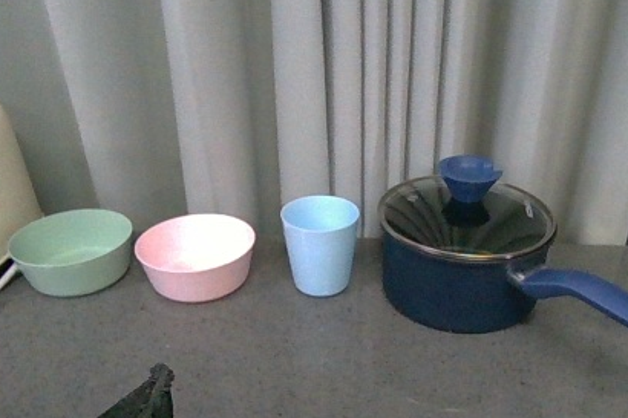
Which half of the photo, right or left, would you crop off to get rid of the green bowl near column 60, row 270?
Left
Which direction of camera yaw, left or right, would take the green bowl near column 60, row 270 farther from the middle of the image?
Right
